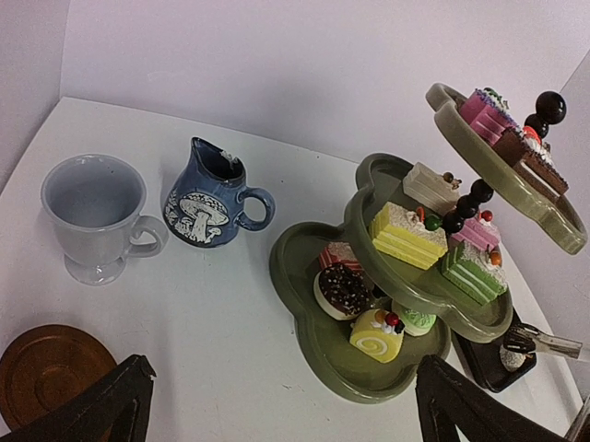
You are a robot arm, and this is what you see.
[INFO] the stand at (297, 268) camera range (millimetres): 375
